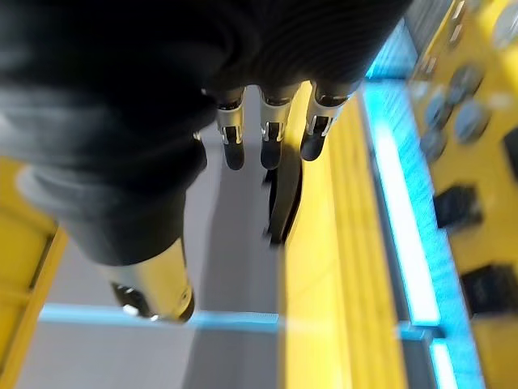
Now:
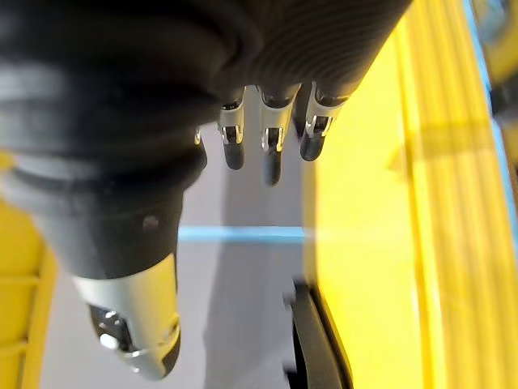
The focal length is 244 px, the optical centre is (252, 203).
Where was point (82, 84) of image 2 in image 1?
on the gripper
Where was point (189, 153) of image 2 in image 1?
on the gripper
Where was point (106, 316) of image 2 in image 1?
on the gripper
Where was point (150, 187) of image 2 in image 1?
on the gripper
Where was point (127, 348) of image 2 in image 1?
on the gripper
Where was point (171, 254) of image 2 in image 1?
on the gripper
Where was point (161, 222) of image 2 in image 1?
on the gripper
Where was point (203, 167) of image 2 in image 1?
on the gripper
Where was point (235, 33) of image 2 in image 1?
on the gripper
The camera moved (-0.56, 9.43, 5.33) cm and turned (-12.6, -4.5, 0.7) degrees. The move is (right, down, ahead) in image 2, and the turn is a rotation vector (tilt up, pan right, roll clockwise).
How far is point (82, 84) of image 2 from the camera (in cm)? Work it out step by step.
Match in image 1: it moves with the camera, so can't triangulate
Depth by eye: about 3.7 cm
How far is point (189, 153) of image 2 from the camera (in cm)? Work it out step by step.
Match in image 1: it moves with the camera, so can't triangulate
Depth by eye: about 6.0 cm
